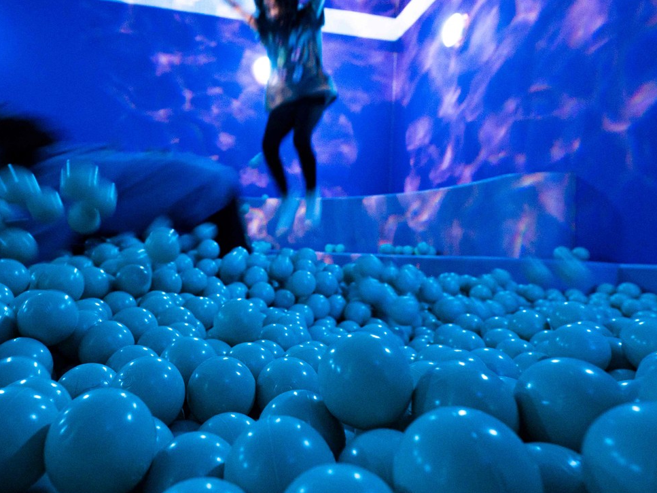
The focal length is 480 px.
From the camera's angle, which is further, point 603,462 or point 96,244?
point 96,244

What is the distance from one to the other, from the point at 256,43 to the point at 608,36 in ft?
7.34

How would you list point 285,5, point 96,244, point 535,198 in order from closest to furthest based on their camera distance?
point 96,244
point 535,198
point 285,5

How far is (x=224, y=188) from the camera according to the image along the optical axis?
5.28ft

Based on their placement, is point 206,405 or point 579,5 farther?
point 579,5

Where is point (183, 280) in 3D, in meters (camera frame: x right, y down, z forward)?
(-0.35, 0.08, 1.11)

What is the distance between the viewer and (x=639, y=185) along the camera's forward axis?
73.1 inches

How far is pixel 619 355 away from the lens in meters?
0.72

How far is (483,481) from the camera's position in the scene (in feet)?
0.95

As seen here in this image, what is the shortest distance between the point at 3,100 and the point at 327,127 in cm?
227

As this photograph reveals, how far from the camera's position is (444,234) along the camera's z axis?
7.93 feet

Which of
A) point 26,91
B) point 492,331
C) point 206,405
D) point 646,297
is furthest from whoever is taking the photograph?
point 26,91

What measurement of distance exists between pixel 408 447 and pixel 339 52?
3757 millimetres

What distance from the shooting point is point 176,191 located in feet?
4.81

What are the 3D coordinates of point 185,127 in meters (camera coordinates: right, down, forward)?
(-1.03, -0.85, 3.30)

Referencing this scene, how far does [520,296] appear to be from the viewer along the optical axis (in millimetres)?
1478

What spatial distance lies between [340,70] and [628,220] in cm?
241

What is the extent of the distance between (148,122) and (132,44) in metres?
0.55

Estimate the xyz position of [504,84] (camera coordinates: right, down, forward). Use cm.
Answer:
(86, -82, 264)

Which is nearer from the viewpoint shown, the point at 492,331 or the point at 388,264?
the point at 492,331

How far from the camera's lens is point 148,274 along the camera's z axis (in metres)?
0.98

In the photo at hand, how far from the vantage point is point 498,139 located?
2.67m

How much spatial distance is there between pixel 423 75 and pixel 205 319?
2.99 m
